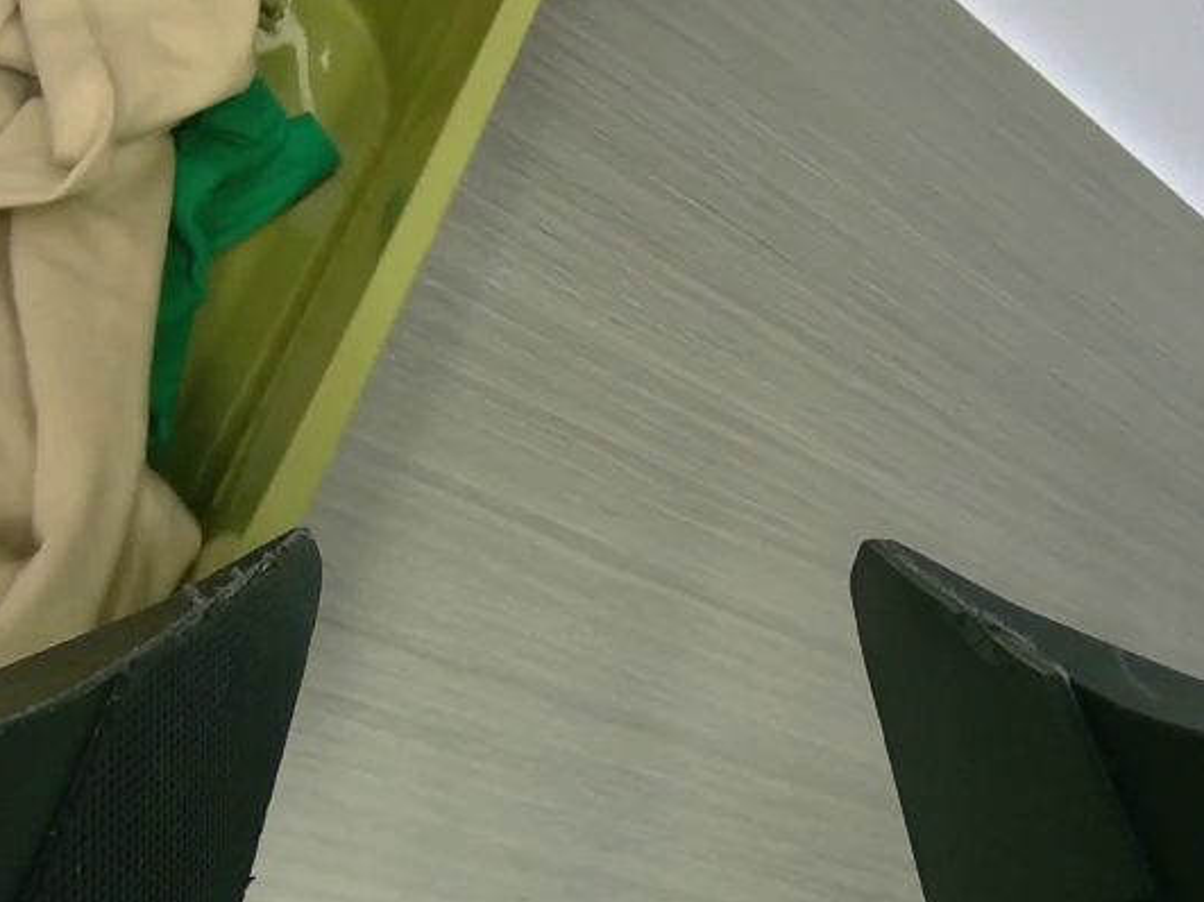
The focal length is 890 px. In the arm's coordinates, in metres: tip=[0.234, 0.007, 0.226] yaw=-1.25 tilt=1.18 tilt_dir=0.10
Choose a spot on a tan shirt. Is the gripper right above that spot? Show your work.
Tan shirt: pixel (3, 252)
Spot straight below the gripper: (328, 612)
Offset right in the image: about -0.109 m
Offset up in the image: about 0.089 m
Image right, in the arm's axes = (cos(yaw), sin(yaw)) = (cos(-1.25), sin(-1.25)) = (0.315, -0.949)
Image up, in the arm's axes = (-sin(yaw), cos(yaw)) = (0.949, 0.315)
Move = offset right * image right + offset up * image up = -0.109 * (0.315, -0.949) + 0.089 * (0.949, 0.315) = (0.050, 0.131) m
New position = tip + move = (0.234, 0.007) + (0.050, 0.131) = (0.284, 0.138) m
Length of the move = sqrt(0.050^2 + 0.131^2) = 0.140 m
Lined up (within 0.02 m)? 0.140 >= 0.02, so no
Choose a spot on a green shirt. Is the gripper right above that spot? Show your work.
Green shirt: pixel (232, 180)
Spot straight below the gripper: (328, 612)
Offset right in the image: about -0.053 m
Offset up in the image: about 0.139 m
Image right, in the arm's axes = (cos(yaw), sin(yaw)) = (cos(-1.25), sin(-1.25)) = (0.315, -0.949)
Image up, in the arm's axes = (-sin(yaw), cos(yaw)) = (0.949, 0.315)
Move = offset right * image right + offset up * image up = -0.053 * (0.315, -0.949) + 0.139 * (0.949, 0.315) = (0.115, 0.094) m
New position = tip + move = (0.234, 0.007) + (0.115, 0.094) = (0.349, 0.101) m
Length of the move = sqrt(0.115^2 + 0.094^2) = 0.149 m
Lined up (within 0.02 m)? 0.149 >= 0.02, so no
